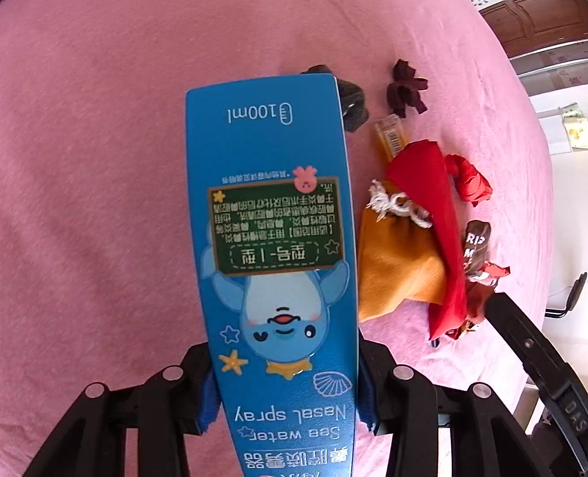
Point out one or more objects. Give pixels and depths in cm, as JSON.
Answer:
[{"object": "fuzzy pink bedspread", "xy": [63, 178], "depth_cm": 15.2}]

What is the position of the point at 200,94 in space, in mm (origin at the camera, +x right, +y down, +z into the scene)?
(-28, -44, 72)

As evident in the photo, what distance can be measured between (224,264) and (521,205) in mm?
827

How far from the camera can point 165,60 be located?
0.192 m

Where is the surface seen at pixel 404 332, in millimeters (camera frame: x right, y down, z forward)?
(132, 110, 295)

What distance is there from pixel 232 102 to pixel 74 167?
17.3 centimetres

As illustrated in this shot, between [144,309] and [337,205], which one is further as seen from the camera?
[144,309]

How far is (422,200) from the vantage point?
8.35 inches

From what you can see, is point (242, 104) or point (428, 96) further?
point (428, 96)

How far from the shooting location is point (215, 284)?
76 millimetres

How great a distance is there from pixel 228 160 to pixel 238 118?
0.042 feet

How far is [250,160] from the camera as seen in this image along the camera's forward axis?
0.242 ft

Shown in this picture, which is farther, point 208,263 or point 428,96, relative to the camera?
point 428,96

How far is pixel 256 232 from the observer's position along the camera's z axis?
0.245 ft

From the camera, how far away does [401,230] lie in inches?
9.18

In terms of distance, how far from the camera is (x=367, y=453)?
0.274m

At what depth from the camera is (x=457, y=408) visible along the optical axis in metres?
0.061

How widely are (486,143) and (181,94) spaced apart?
0.579 m
